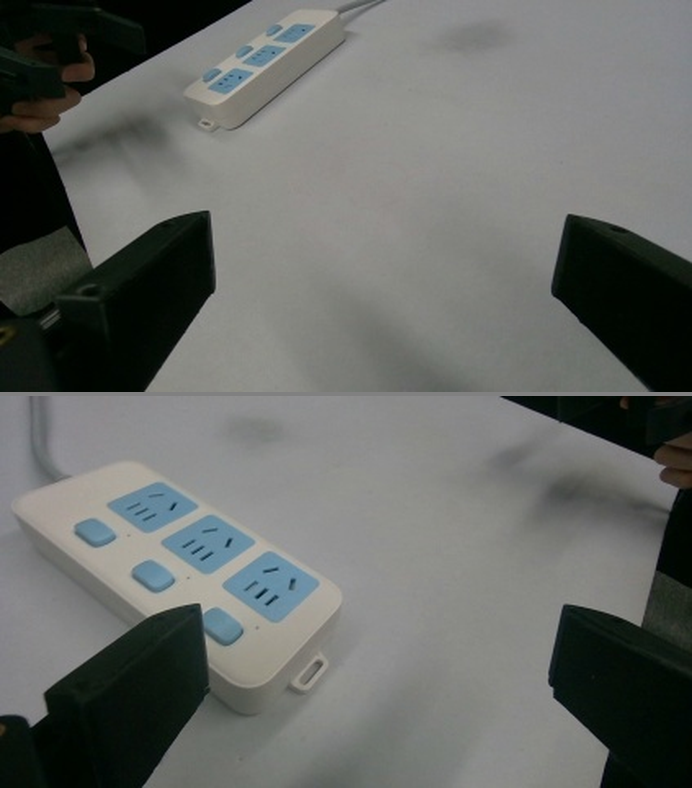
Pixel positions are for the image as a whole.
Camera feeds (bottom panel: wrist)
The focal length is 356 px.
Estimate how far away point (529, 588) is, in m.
0.249
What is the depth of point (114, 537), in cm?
17.3
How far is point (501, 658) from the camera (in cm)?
20.3
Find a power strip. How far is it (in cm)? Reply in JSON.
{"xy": [178, 574], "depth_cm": 16.6}
